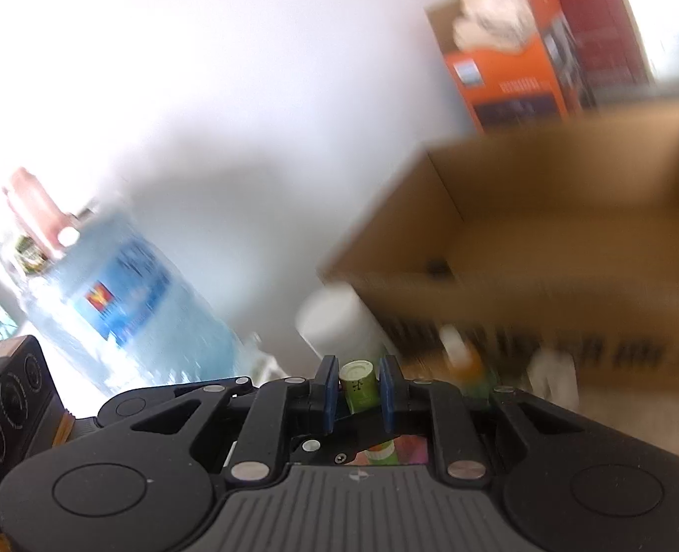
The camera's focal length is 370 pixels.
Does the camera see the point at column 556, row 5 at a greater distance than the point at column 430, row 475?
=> yep
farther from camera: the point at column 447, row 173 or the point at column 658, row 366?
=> the point at column 447, row 173
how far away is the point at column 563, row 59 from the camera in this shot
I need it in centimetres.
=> about 98.9 centimetres
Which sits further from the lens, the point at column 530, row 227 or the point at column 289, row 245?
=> the point at column 289, row 245
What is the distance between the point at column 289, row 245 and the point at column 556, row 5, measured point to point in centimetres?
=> about 134.0 centimetres
